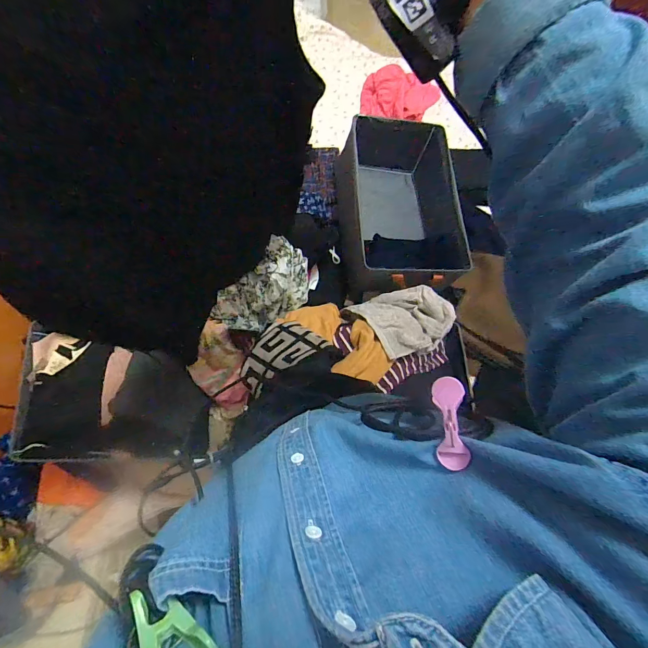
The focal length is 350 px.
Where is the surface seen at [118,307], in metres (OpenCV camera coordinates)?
(-0.470, -0.038, 0.807)

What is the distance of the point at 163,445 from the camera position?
0.859m

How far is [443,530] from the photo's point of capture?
0.230 metres

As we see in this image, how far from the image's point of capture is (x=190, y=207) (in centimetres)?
79.0

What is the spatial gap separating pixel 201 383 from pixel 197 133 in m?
0.565

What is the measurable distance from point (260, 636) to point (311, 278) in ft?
2.779

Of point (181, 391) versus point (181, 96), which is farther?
point (181, 391)

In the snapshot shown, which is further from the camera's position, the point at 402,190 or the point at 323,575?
the point at 402,190

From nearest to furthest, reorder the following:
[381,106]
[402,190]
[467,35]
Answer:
[467,35] < [402,190] < [381,106]

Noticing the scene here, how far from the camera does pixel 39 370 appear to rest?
29.58 inches

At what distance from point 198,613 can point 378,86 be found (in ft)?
5.071

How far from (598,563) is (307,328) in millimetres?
642

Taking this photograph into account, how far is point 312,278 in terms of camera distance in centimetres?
98.2

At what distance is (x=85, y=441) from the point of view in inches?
31.32

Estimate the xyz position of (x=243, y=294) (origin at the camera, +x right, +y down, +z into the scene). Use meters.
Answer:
(-0.197, -0.073, 0.859)

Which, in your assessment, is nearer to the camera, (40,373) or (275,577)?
(275,577)

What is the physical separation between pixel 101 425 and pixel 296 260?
0.590 meters

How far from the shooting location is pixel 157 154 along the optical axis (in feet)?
2.364

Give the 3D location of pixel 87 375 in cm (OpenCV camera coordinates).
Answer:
(-53.4, 11.7, 79.9)

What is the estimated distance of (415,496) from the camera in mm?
263

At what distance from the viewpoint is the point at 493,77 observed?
0.234m

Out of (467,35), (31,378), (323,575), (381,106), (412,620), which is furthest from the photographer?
(381,106)

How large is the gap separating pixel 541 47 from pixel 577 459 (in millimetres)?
240
